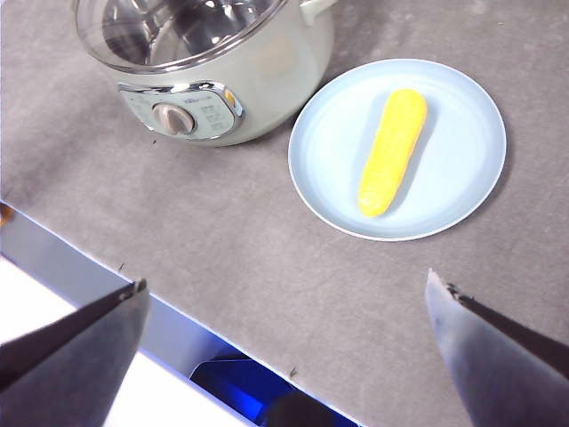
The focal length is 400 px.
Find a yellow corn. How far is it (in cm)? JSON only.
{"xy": [392, 149], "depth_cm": 36.3}
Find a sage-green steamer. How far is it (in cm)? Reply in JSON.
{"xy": [268, 62], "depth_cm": 36.1}
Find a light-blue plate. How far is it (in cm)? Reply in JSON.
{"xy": [319, 151], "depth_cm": 42.0}
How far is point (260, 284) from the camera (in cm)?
38.4
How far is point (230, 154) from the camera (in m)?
0.456
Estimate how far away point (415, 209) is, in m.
0.373
